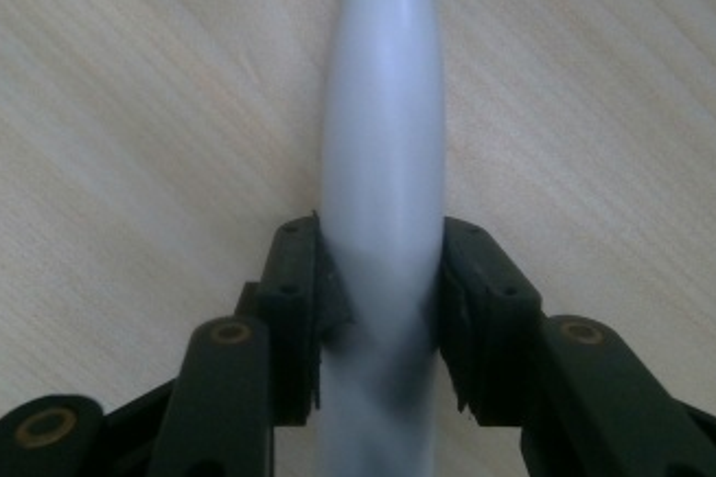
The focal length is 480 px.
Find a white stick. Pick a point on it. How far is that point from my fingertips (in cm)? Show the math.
Where the fingertips would meet: pixel (369, 250), depth ≈ 11.2 cm
White stick: pixel (386, 119), depth ≈ 8.3 cm
Forward = object depth - fingertip depth = 8.3 - 11.2 = -2.9 cm
Right of the fingertips ≈ 0.1 cm
Down from the fingertips ≈ -2.5 cm
Straight-line distance = sqrt(forward^2 + right^2 + down^2) = sqrt((-2.9)^2 + 0.1^2 + (-2.5)^2) = 3.8 cm
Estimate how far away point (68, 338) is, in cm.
11.7
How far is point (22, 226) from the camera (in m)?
0.113
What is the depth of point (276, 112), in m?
0.112
